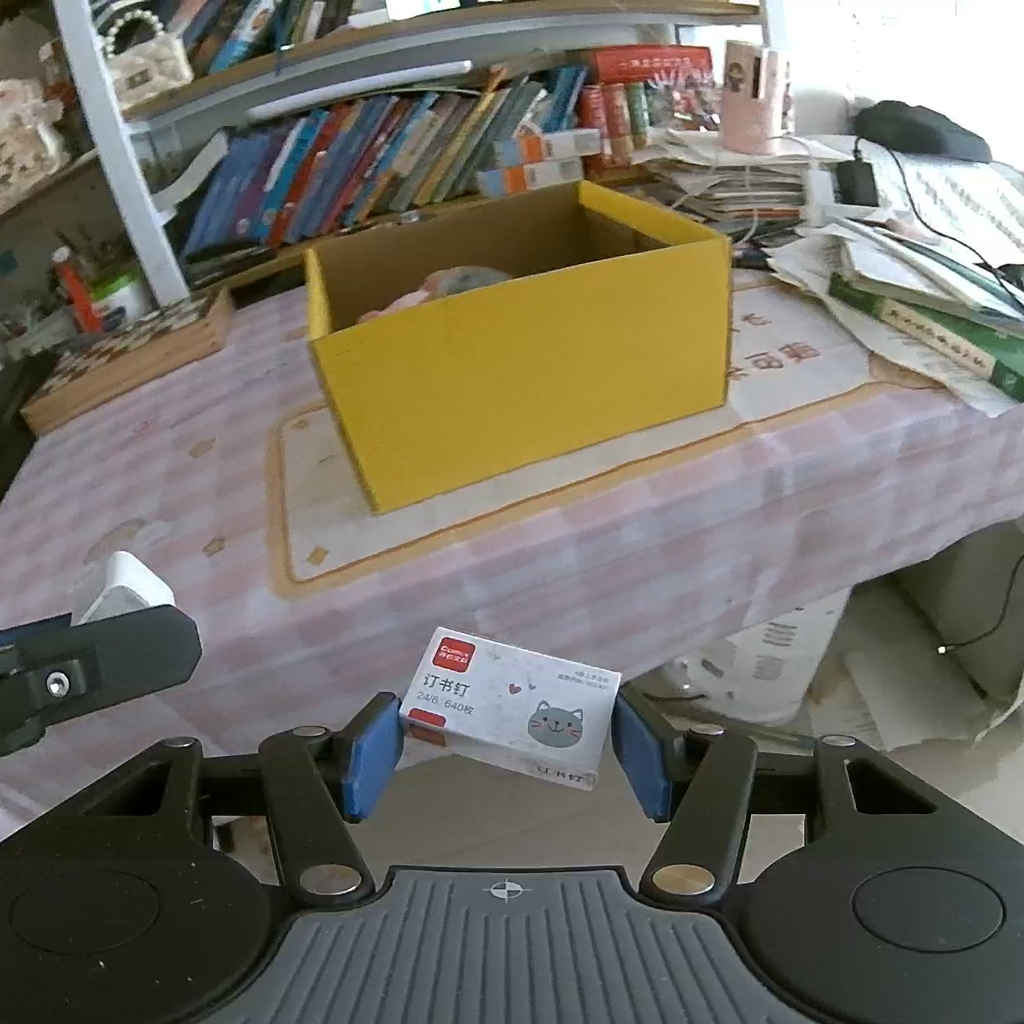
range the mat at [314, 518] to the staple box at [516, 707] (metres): 0.26
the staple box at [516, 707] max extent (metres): 0.05
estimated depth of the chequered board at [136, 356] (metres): 0.57
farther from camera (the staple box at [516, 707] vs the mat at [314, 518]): mat
